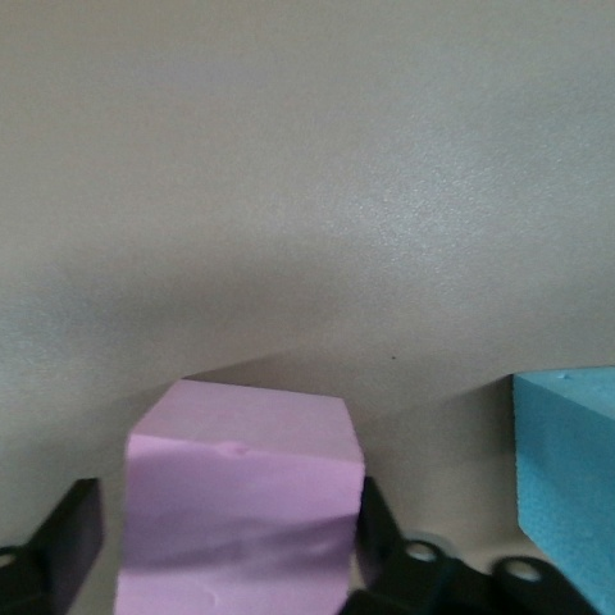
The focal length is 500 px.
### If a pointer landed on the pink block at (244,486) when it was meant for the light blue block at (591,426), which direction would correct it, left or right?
Right

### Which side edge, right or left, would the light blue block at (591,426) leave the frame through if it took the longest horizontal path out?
Left

